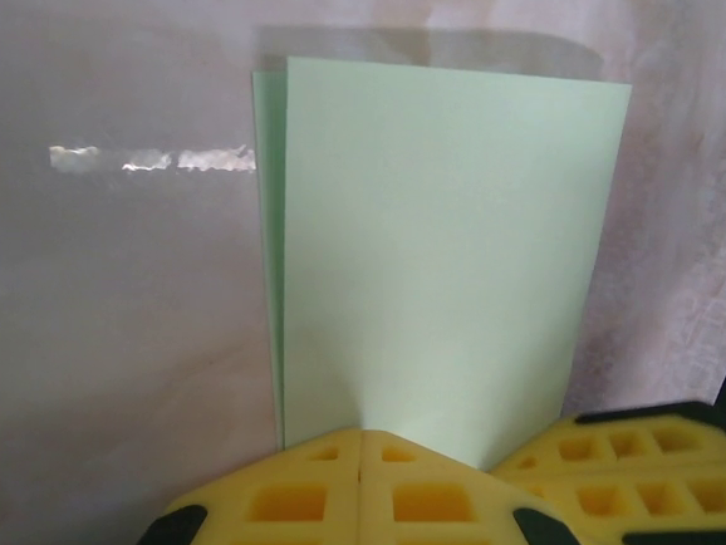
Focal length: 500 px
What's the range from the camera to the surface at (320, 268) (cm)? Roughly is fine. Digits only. 6
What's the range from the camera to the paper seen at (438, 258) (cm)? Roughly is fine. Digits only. 8
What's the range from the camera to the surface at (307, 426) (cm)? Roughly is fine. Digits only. 7
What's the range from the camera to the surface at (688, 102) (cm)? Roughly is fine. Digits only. 13
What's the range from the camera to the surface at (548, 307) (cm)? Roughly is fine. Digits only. 11
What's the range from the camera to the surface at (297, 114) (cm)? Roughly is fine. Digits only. 6
